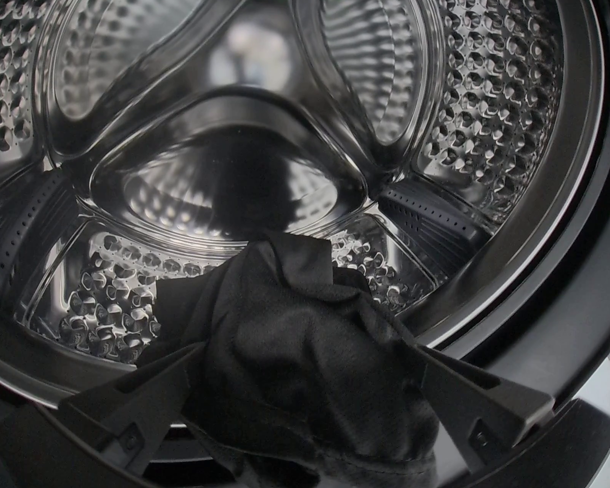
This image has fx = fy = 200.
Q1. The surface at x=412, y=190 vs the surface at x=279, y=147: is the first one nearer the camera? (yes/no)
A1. no

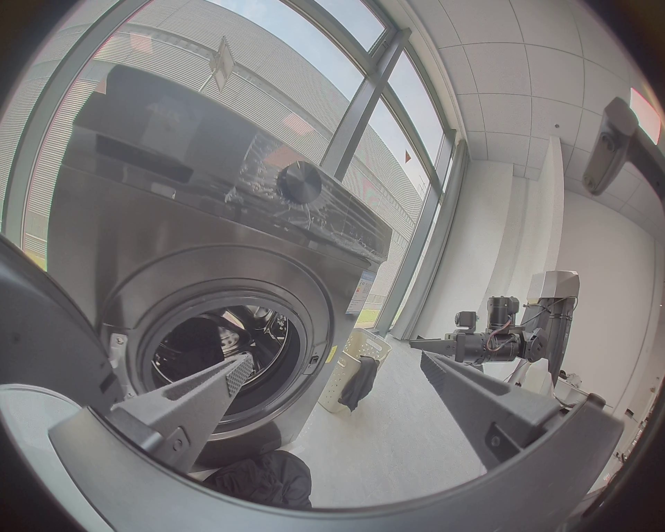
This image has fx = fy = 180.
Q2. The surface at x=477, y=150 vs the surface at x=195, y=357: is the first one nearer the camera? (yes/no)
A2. no

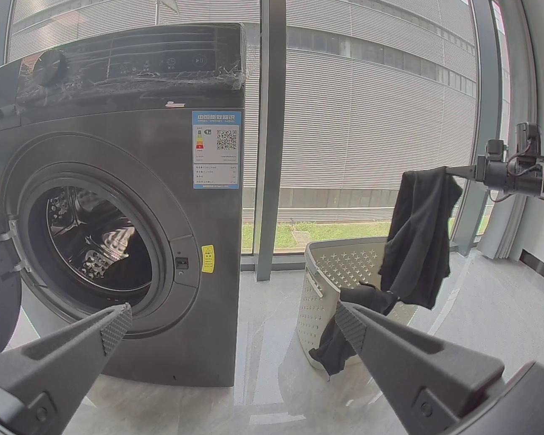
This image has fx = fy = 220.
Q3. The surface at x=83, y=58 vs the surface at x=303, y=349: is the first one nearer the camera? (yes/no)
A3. yes

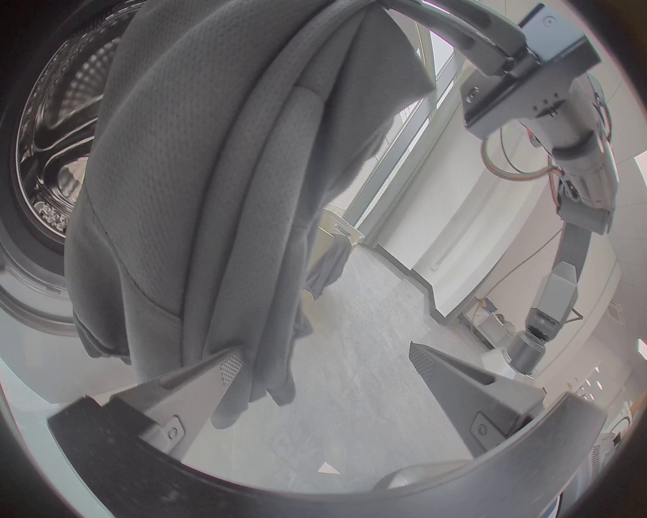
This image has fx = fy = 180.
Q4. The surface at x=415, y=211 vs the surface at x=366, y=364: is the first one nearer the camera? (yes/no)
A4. no

